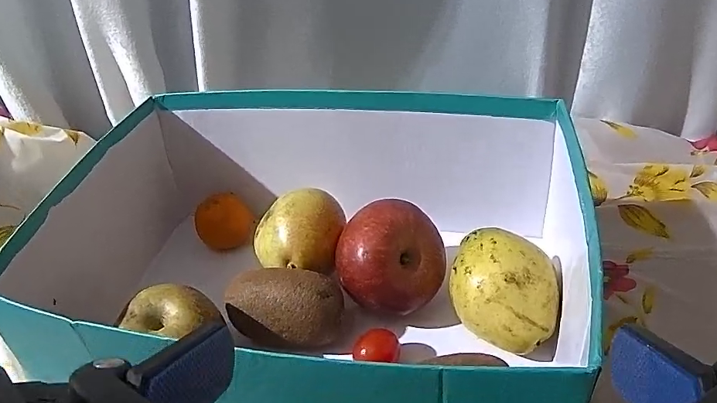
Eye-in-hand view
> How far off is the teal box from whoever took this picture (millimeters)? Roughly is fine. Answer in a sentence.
It's 377 mm away.
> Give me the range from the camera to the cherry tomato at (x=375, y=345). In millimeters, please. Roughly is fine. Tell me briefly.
About 307 mm.
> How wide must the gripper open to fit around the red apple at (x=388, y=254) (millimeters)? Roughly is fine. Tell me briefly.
Something like 64 mm.
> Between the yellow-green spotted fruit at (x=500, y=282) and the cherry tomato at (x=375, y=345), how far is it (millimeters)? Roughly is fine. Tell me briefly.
Best guess: 76 mm.
